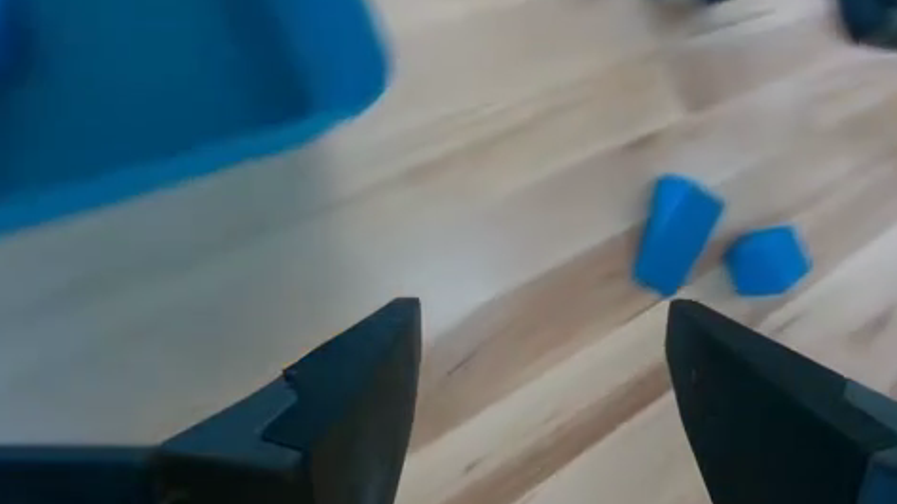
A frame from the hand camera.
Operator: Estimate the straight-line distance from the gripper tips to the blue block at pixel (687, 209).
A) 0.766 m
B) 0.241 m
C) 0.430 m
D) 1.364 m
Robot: B
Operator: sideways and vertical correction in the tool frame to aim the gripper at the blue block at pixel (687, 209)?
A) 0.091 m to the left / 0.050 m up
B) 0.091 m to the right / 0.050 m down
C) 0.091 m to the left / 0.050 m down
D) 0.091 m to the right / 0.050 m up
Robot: B
